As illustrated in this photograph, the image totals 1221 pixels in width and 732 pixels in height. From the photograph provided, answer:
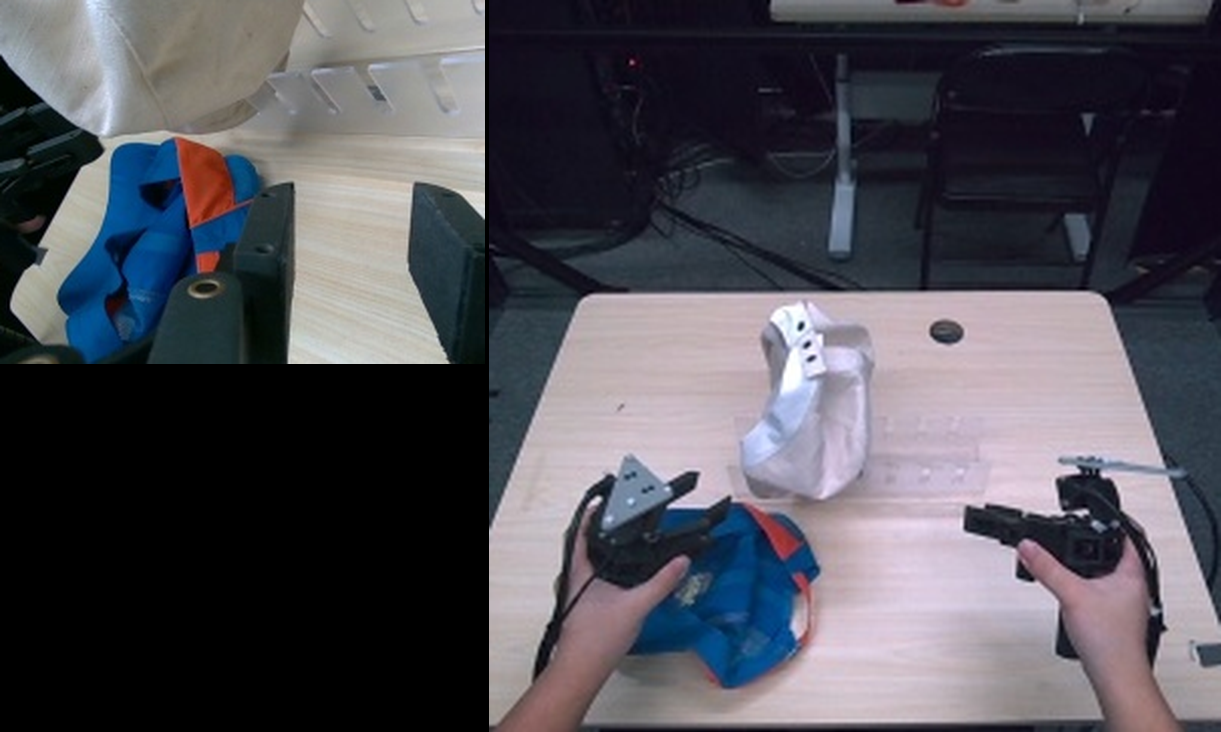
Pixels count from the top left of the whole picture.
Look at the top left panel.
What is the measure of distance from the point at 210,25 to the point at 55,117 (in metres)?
0.18

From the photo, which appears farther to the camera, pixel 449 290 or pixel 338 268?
pixel 338 268

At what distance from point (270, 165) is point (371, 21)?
0.13m

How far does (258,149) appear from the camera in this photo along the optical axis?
355mm

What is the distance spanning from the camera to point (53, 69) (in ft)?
0.66

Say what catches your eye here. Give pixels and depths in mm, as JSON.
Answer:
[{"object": "blue cloth", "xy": [158, 242], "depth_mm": 332}]

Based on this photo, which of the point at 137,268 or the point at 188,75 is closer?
the point at 188,75

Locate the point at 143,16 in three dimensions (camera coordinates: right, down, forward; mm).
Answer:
(-37, -64, 180)

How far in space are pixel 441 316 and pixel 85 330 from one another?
0.30 m

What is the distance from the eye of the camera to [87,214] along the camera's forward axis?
1.713 ft

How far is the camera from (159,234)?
0.33 meters

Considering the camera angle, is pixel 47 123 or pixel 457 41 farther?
pixel 47 123

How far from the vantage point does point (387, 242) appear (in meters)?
0.23

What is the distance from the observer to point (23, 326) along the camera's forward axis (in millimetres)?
512

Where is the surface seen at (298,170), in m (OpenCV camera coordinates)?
(0.041, -0.009, 0.311)

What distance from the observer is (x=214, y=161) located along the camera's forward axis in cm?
32.9

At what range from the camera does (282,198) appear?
0.10 meters

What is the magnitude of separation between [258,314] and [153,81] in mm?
140
